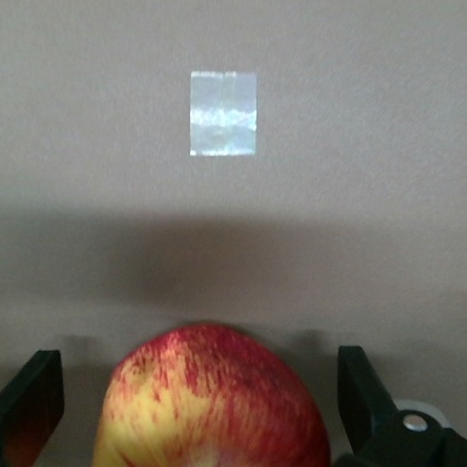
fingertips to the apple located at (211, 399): 4.9 cm
